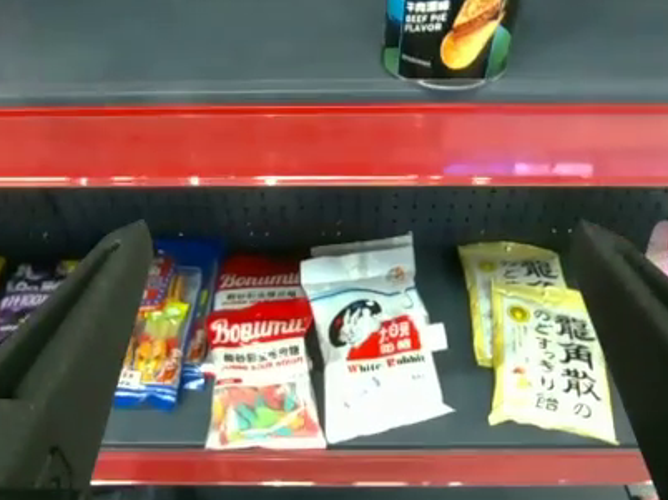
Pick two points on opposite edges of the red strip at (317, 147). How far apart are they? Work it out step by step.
Real span ≈ 3.8 cm
Opposite edges: (317, 107), (317, 185)
Span in pixels = 185 - 107 = 78 px
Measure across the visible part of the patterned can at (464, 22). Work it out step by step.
Real span ≈ 6.1 cm
Opposite edges: (387, 15), (514, 28)
Span in pixels = sqrt((514 - 387)^2 + (28 - 15)^2) = 128 px
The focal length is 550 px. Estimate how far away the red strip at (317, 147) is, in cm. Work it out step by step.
Distance from the camera = focal length * real span / span in pixels = 550 * 3.8 / 78 = 26.8 cm
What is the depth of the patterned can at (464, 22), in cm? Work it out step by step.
Distance from the camera = focal length * real span / span in pixels = 550 * 6.1 / 128 = 26.2 cm
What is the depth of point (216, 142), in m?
0.270
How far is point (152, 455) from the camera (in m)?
0.587
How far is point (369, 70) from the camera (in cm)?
28.6
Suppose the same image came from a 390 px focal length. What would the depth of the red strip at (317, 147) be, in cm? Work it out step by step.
Distance from the camera = focal length * real span / span in pixels = 390 * 3.8 / 78 = 19.0 cm
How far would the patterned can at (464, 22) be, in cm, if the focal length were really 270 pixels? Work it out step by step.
Distance from the camera = focal length * real span / span in pixels = 270 * 6.1 / 128 = 12.9 cm
